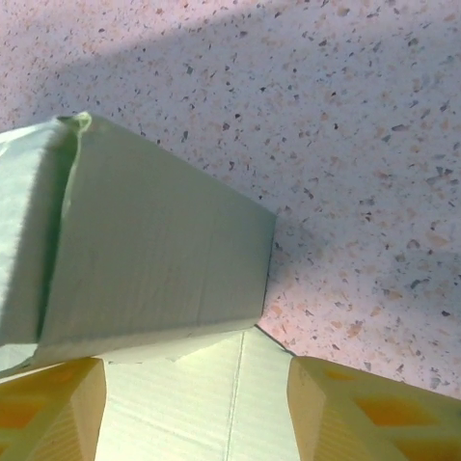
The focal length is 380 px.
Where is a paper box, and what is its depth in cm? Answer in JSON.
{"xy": [60, 235], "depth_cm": 6.3}
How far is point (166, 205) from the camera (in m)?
0.085
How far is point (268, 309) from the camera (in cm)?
14.2
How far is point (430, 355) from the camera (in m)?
0.115
